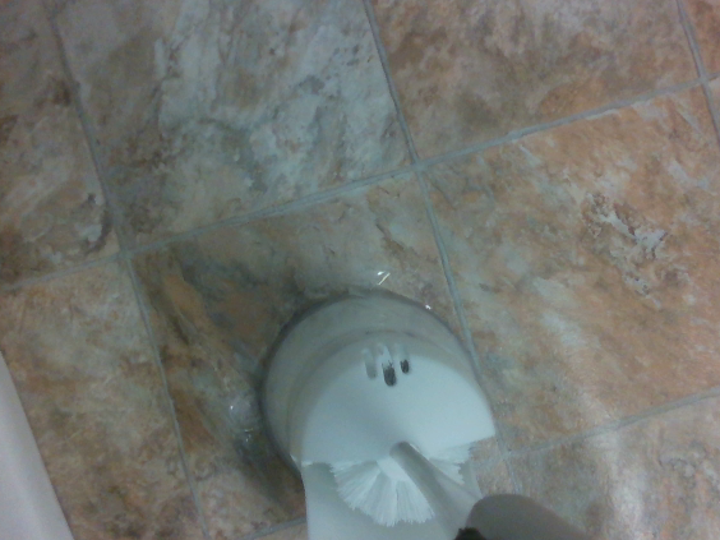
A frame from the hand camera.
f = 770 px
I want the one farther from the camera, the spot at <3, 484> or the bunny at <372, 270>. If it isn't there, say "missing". missing
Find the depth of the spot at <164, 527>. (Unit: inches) Approx. 19.6 in
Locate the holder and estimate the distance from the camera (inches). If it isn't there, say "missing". <373, 381>, 13.1 in
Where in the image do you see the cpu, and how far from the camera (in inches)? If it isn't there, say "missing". missing
